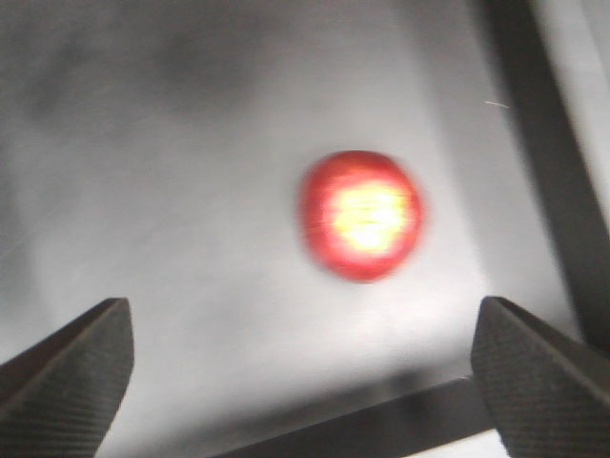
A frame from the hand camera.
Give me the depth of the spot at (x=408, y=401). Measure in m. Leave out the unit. 0.30
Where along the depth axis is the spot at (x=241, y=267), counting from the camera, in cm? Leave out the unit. 32
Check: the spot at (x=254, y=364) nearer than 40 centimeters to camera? Yes.
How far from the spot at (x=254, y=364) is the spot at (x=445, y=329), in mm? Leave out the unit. 128
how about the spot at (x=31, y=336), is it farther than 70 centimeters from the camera No.
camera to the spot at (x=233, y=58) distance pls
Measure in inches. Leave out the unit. 13
